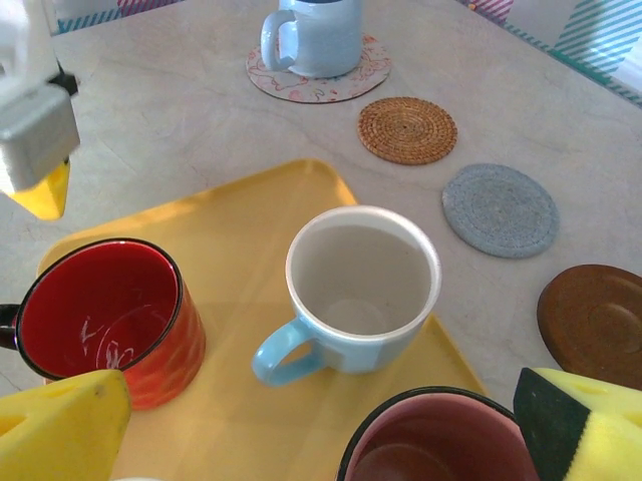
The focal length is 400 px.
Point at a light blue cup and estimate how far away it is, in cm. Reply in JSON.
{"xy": [364, 268], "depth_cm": 27.0}
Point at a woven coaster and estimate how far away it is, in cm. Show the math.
Position in the image: (406, 130)
Endpoints: (358, 131), (456, 131)
Size in the image = 456 - 358 = 98 px
True size ~ 10.6 cm
Depth = focal length * true size / size in the image = 400 * 10.6 / 98 = 43.3 cm
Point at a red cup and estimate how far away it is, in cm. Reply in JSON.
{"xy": [112, 306], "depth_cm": 27.8}
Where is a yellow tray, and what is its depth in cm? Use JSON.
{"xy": [233, 428], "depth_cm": 26.0}
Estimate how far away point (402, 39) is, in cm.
53.4
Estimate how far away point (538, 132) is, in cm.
42.7
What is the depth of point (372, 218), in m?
0.235
